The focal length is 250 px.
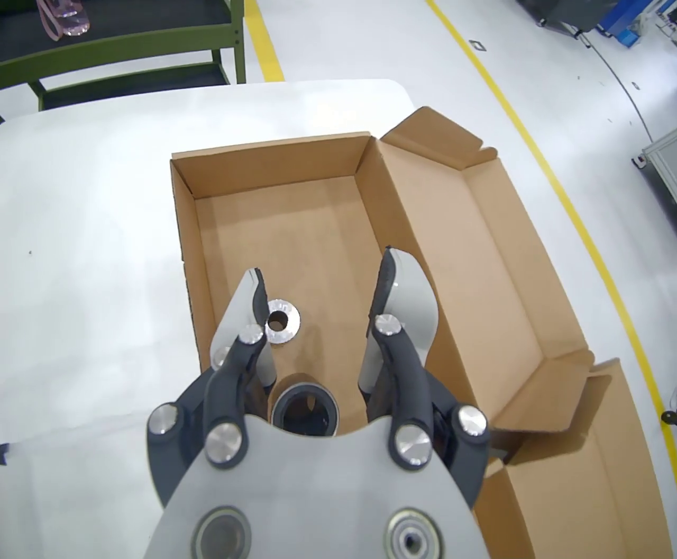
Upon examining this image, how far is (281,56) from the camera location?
1.23 m

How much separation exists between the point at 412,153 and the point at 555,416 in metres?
0.31

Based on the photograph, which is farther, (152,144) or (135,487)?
(152,144)

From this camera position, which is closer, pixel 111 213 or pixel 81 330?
pixel 81 330

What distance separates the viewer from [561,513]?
208 millimetres

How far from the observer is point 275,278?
11.02 inches

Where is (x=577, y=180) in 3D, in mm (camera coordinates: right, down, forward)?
(1460, -517, 1371)

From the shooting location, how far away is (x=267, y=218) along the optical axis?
29.9 cm

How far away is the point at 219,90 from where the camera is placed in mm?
345

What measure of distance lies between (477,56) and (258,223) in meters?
2.16

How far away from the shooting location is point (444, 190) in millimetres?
328

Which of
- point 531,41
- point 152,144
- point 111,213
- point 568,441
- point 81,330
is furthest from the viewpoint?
point 531,41

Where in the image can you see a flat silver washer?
[282,322]

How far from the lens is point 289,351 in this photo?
260mm

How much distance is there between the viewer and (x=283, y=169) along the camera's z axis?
0.29 metres

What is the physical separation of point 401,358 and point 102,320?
0.980ft

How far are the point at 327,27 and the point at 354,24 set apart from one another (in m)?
0.18

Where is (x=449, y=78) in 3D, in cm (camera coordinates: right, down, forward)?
(71.3, -112.0, 142.3)
